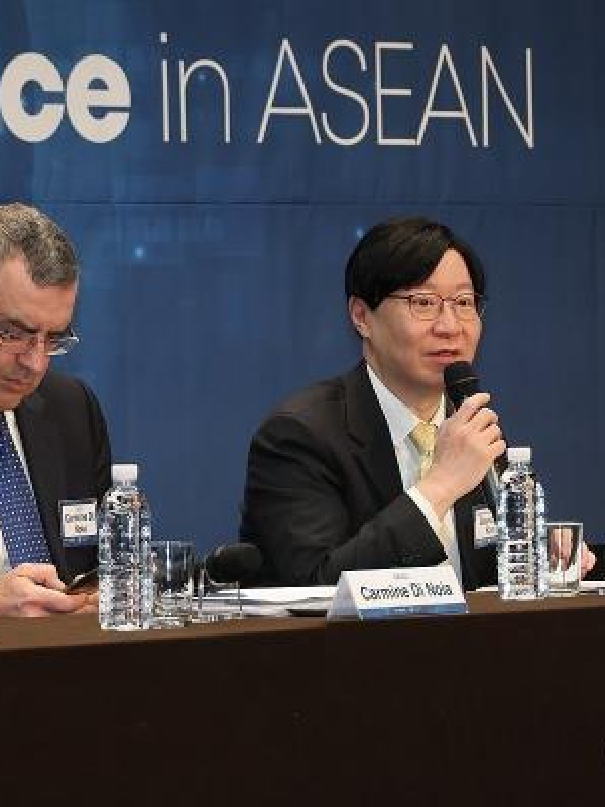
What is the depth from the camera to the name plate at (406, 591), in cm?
445.2
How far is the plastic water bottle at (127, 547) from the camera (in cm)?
465.9
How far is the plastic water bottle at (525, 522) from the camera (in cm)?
514.1
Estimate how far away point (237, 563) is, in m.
4.579
